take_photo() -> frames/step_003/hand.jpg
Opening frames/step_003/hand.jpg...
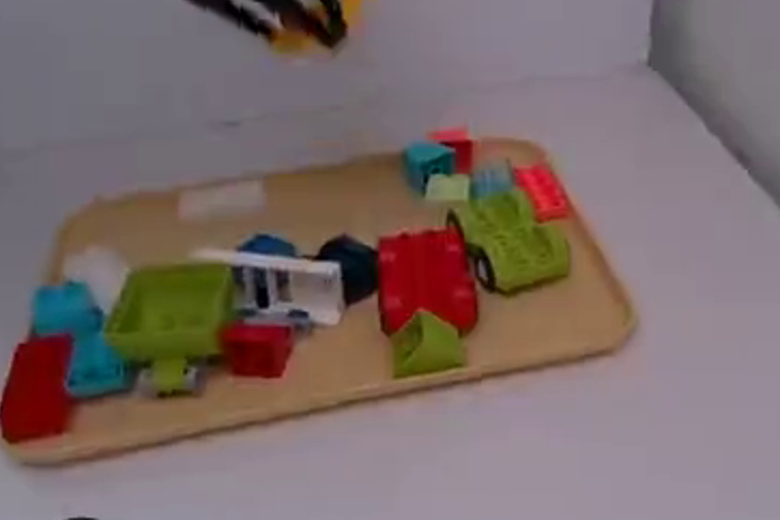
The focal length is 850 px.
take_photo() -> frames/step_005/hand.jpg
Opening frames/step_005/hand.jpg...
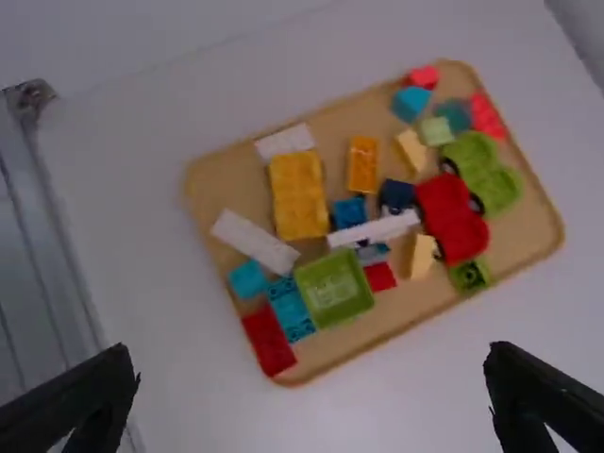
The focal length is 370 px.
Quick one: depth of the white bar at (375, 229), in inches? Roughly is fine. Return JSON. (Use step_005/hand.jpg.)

{"estimate_in": 15}

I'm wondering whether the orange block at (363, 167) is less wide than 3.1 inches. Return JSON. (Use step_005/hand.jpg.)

{"estimate": true}

